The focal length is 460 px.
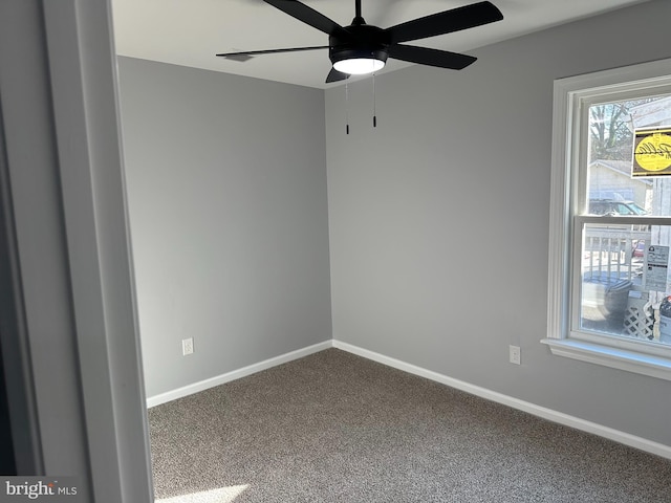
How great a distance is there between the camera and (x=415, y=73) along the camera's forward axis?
11.0ft

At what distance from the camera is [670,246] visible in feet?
8.02

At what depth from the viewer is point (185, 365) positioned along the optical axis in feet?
11.2

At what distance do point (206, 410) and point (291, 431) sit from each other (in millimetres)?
701

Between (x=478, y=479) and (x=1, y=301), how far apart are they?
8.03 ft

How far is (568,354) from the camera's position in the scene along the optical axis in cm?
278

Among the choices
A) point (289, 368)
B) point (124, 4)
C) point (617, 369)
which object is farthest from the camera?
point (289, 368)

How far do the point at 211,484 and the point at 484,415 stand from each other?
1.74 metres

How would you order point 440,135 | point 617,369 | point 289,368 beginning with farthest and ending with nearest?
1. point 289,368
2. point 440,135
3. point 617,369

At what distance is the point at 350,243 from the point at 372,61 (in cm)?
223

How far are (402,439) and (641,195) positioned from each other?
1943mm

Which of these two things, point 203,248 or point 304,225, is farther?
point 304,225

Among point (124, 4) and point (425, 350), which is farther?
point (425, 350)

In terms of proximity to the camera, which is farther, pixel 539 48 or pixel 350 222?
pixel 350 222

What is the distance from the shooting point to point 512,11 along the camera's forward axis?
2359mm

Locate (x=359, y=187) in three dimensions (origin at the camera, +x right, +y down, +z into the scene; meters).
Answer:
(0.20, -0.55, 3.88)

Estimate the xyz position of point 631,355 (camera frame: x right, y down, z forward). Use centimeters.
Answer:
(165, 58, 255)

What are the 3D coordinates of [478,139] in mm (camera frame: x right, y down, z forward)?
(959, -748, 3059)

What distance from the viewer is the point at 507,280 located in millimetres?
3027

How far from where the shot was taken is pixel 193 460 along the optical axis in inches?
102

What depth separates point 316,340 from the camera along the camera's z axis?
167 inches

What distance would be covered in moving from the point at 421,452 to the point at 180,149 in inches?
99.4

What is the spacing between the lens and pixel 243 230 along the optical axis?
3629 mm
